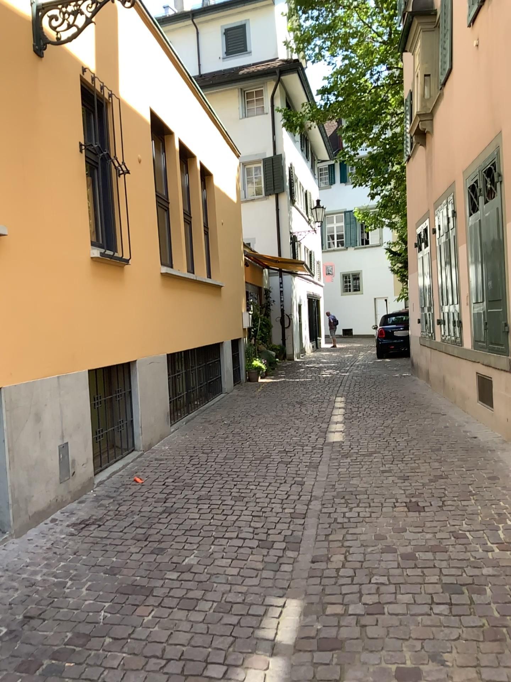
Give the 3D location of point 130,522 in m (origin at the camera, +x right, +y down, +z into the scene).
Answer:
(-0.90, 1.31, 4.07)

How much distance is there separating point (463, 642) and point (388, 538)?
3.73ft

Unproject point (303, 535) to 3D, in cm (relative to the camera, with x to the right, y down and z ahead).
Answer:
(31, 130, 376)

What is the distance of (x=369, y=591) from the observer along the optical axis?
2.94 metres

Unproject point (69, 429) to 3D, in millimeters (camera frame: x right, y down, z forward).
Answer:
(-1525, 731, 4613)

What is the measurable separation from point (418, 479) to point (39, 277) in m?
3.42

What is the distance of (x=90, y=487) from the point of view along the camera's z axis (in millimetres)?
4832

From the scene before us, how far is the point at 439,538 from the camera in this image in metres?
3.52

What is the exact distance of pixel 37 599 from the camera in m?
3.00

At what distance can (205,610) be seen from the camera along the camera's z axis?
2.85 m

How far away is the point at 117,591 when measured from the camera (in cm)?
306

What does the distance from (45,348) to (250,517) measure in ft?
6.52

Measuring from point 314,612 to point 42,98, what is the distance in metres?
4.15

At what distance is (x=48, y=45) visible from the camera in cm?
451

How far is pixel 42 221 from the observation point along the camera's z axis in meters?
4.36

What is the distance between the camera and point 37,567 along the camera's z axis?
337 centimetres
